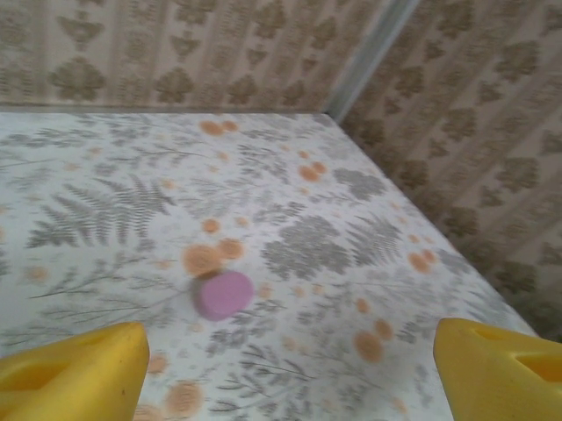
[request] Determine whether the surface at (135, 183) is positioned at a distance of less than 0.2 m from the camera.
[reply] No
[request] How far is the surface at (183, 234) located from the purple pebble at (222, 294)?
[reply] A straight line from the surface at (183, 234) to the purple pebble at (222, 294) would be 0.097 m long.
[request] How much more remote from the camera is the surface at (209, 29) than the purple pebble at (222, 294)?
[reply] Relative to the camera, the surface at (209, 29) is deeper than the purple pebble at (222, 294) by 0.180 m.
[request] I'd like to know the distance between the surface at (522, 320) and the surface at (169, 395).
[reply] From the surface at (522, 320) to the surface at (169, 395) it is 0.592 m.
